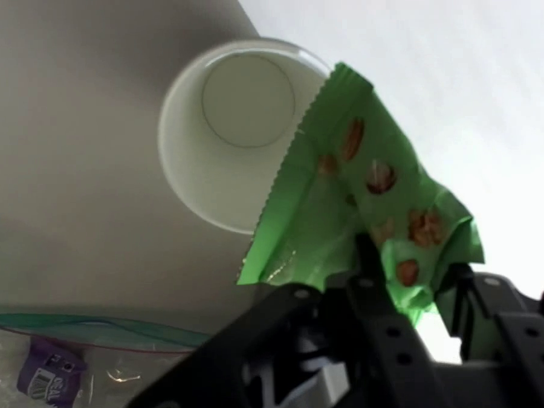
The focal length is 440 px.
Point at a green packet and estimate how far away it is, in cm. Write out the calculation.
Pixel: (321, 215)
Edges: (279, 169), (483, 249)
Size in the image = sqrt((483 - 279)^2 + (249 - 169)^2) = 219 px
Actual size ≈ 7.8 cm
Distance = focal length * actual size / size in the image = 440 * 7.8 / 219 = 15.7 cm
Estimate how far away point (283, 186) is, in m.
0.168
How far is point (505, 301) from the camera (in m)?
0.119
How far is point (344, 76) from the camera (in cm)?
15.4
